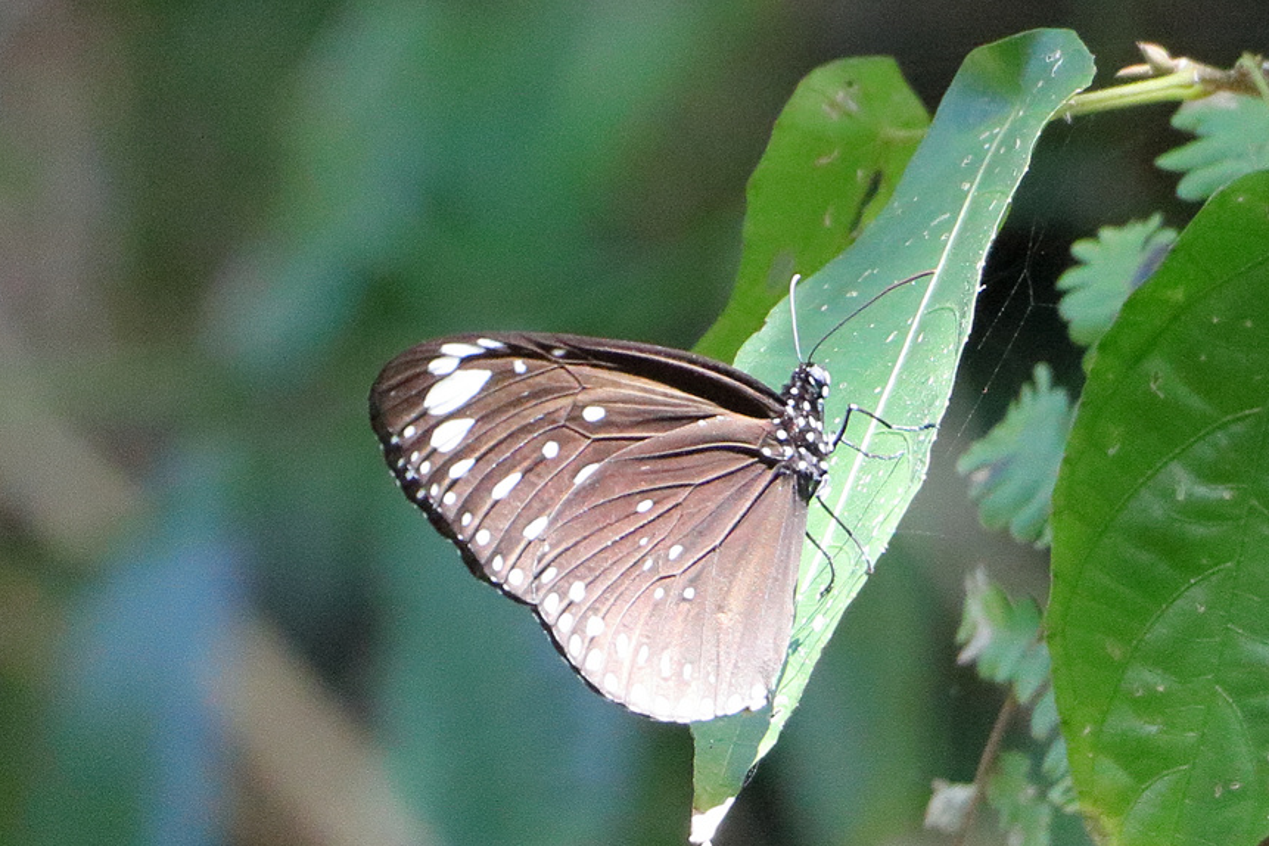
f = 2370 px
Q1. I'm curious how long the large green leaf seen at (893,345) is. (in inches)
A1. 3.0 in.

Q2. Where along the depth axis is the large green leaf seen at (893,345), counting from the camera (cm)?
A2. 21.6 cm.

